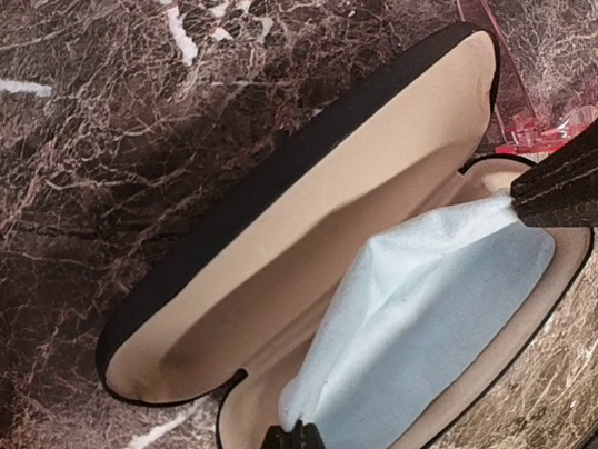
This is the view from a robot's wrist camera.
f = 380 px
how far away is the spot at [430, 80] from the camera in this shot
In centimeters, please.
9.2 cm
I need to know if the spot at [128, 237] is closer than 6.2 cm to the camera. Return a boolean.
false
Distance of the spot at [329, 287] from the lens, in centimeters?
12.1 cm
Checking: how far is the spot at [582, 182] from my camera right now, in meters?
0.087 m
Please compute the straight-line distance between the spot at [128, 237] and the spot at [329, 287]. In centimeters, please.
7.1 cm
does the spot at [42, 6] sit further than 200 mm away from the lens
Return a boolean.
false
